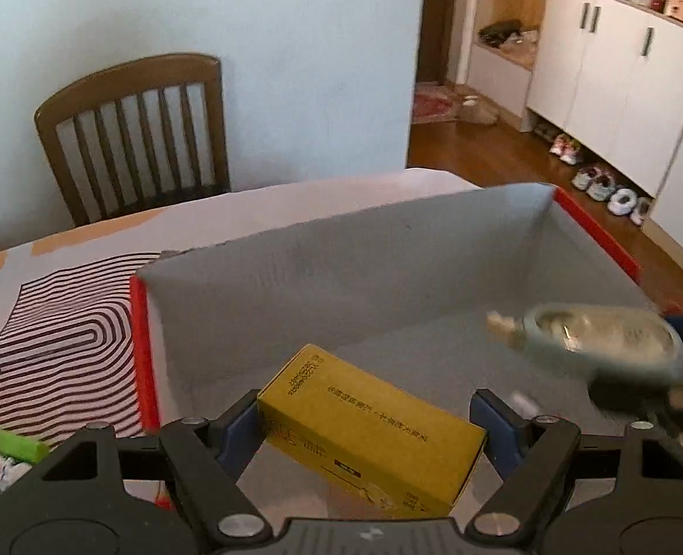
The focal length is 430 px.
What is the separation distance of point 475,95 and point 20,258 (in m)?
2.851

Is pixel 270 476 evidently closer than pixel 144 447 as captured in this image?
No

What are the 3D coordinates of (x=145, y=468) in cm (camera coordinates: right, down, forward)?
(-4.5, 4.3, 8.5)

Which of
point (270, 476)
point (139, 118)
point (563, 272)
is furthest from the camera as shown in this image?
point (139, 118)

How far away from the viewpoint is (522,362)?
0.301 meters

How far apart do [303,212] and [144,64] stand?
2.369ft

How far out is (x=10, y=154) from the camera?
0.844 metres

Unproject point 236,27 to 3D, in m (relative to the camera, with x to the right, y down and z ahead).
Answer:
(-0.256, -0.589, 0.886)

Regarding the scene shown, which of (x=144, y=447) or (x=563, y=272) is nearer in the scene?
(x=144, y=447)

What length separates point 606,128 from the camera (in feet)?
5.752

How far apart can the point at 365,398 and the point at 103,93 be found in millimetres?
1013

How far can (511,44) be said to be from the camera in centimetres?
231.3

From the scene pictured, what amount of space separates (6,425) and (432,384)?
32.9 centimetres

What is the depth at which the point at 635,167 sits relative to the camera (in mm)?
1652

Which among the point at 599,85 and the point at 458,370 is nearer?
the point at 458,370

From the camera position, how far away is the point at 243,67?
37.87 inches

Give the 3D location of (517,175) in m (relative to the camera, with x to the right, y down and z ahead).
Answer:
(0.889, -0.524, 2.047)

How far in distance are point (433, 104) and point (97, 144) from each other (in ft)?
7.114

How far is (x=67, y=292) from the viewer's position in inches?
13.73

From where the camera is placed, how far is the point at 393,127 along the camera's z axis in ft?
4.042

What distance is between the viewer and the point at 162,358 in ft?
0.649

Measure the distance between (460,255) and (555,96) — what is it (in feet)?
7.368

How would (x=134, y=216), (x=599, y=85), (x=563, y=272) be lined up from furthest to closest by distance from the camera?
1. (x=599, y=85)
2. (x=134, y=216)
3. (x=563, y=272)
